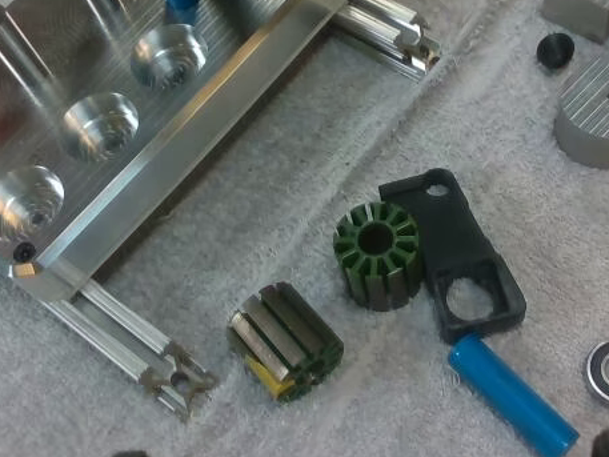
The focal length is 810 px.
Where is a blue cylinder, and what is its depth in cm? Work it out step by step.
Location: (543, 428)
Edges: (457, 343), (566, 451)
Apparent span = sqrt((566 - 457)**2 + (451 - 343)**2) = 153 px
Physical span ~ 6.5 cm
Distance = focal length * physical span / apparent span = 810 * 6.5 / 153 = 34.4 cm
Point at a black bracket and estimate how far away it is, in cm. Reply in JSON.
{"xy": [457, 248], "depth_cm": 39.4}
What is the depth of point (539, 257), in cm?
40.2
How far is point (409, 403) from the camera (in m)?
0.379
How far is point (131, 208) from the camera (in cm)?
40.4
